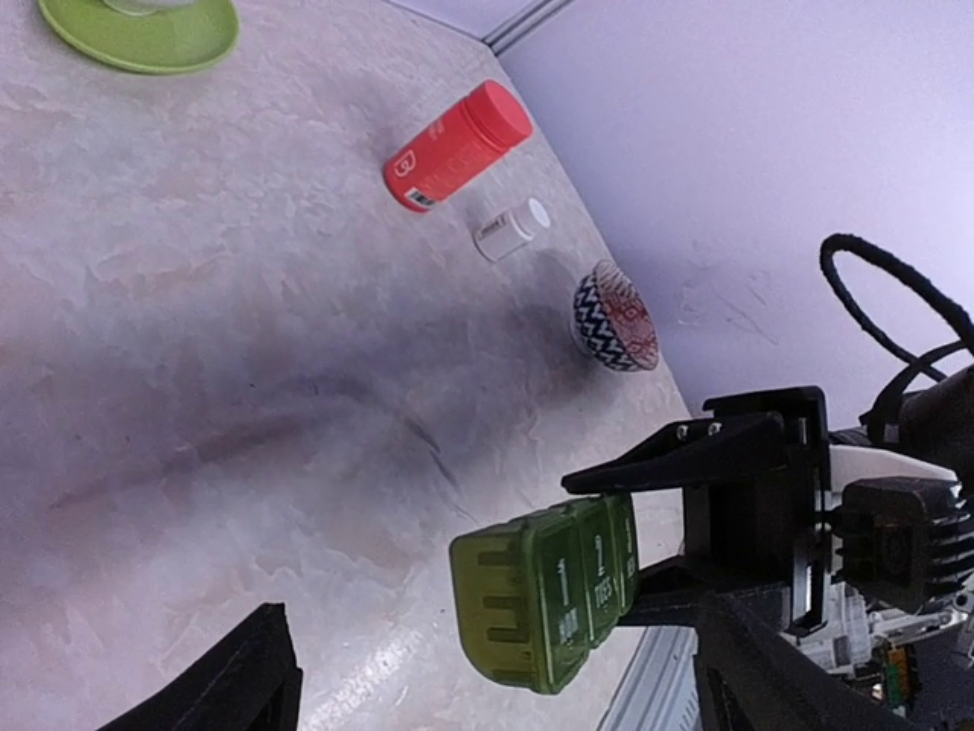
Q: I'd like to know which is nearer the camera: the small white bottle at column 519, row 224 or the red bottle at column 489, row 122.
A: The red bottle sits closer.
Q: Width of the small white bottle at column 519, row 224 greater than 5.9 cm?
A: No.
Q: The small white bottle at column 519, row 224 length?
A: Estimated 6.6 cm.
